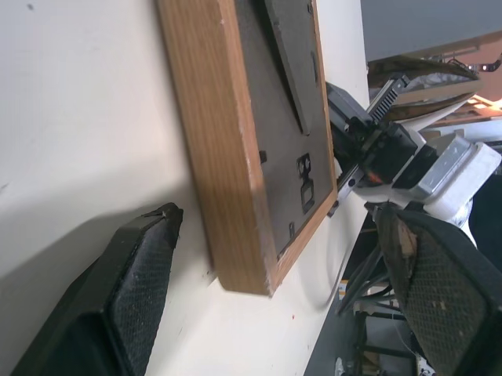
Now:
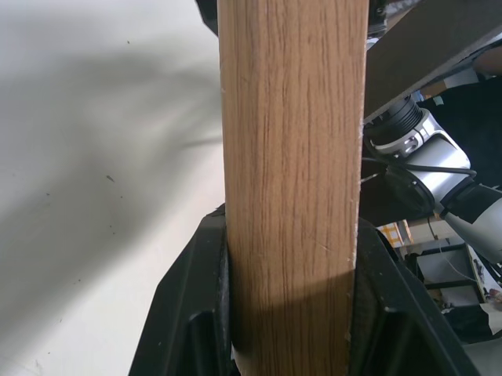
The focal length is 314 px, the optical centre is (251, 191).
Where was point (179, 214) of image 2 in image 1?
hidden
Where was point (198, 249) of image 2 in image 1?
on the gripper
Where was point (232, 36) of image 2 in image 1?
moved
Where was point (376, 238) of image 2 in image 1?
on the gripper
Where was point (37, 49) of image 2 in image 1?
out of view
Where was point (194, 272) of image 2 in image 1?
on the gripper
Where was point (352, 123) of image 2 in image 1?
moved
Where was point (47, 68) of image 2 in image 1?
out of view
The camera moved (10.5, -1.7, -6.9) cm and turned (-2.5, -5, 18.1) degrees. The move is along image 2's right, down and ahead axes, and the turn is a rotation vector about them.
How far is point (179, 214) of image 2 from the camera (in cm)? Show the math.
Match in image 1: hidden, so can't triangulate
Estimated depth ≈ 26.2 cm
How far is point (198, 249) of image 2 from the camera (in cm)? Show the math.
Match in image 1: it moves with the camera, so can't triangulate
Estimated depth ≈ 7.4 cm
